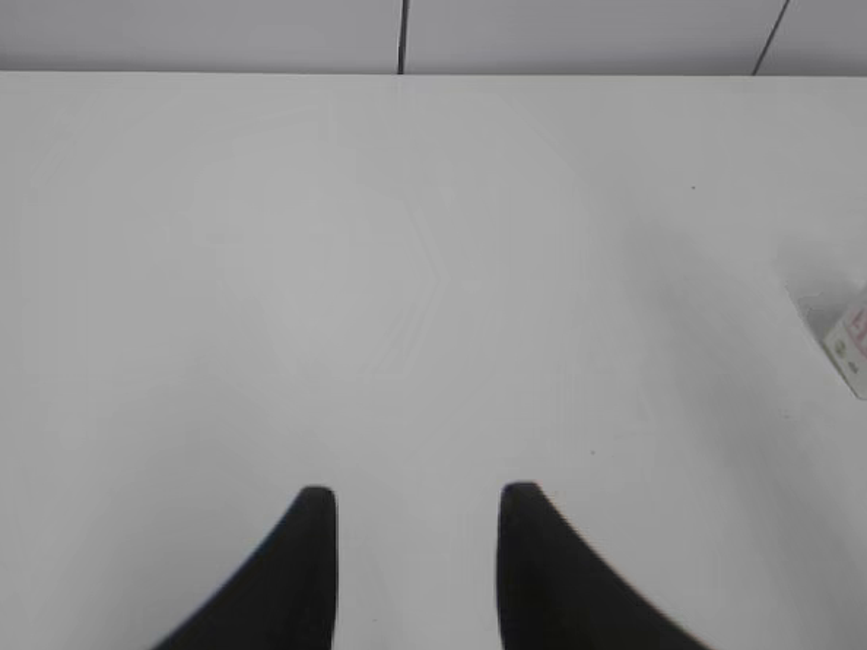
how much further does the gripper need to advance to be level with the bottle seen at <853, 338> The bottle seen at <853, 338> is 317 mm ahead.
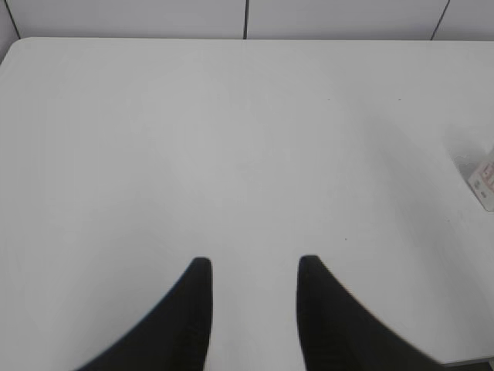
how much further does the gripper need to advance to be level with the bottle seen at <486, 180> The bottle seen at <486, 180> is 314 mm ahead.
